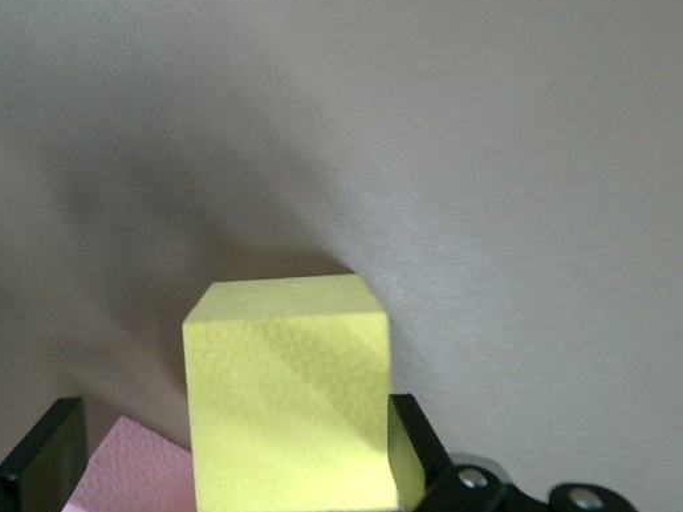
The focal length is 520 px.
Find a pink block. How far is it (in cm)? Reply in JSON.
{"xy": [134, 488], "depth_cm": 19.1}
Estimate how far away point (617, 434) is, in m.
0.210
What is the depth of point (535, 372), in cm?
21.0
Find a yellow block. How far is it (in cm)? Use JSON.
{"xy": [288, 356], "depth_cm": 14.6}
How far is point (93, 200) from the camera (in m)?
0.212
